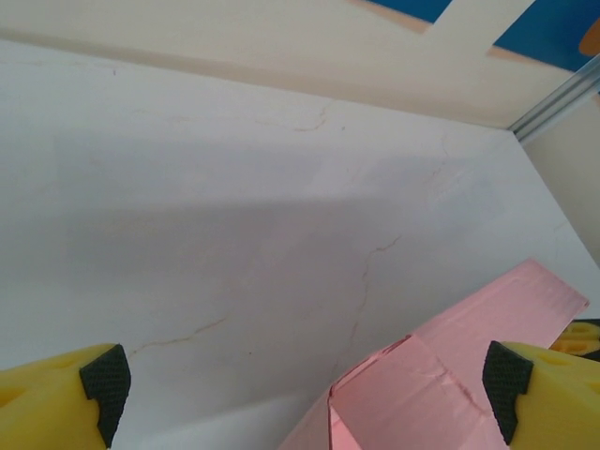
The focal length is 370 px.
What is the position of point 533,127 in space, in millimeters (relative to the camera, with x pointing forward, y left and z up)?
(729, -466, 193)

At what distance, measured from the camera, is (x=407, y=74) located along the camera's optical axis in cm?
52.6

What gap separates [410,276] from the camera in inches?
15.93

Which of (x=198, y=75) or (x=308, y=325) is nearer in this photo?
(x=308, y=325)

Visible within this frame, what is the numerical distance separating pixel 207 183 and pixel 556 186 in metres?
0.685

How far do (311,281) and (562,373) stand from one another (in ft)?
0.912

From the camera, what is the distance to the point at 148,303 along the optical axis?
0.272 meters

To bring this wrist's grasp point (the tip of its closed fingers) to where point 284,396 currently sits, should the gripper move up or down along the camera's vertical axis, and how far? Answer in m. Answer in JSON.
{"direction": "down", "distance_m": 0.097}

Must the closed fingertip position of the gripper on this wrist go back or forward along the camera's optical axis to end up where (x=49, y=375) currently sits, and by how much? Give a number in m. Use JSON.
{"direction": "back", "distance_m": 0.020}

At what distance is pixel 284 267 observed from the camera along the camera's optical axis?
0.340 metres

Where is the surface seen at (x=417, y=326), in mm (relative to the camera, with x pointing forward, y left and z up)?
(374, -119, -104)

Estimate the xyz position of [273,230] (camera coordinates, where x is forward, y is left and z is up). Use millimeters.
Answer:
(354, 26, -5)

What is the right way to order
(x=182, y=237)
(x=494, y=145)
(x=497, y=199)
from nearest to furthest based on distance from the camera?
(x=182, y=237) < (x=497, y=199) < (x=494, y=145)

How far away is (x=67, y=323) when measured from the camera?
9.59 inches

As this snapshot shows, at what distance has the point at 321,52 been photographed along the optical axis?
0.452 metres

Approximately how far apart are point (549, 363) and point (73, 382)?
0.322ft

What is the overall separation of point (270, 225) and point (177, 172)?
0.324 ft

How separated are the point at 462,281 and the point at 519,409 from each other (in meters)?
0.387

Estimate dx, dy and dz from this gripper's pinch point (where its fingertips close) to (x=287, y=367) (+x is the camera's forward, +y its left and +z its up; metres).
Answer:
(0.201, 0.012, -0.079)

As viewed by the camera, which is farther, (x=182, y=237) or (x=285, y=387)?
(x=182, y=237)

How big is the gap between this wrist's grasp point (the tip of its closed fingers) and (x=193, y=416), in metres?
0.197

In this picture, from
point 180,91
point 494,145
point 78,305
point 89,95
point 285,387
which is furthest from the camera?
point 494,145

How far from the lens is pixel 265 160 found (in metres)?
0.395

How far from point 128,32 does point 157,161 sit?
0.142m

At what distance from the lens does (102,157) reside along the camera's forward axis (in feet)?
1.031

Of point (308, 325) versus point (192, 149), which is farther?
point (192, 149)

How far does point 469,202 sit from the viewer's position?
52.9cm
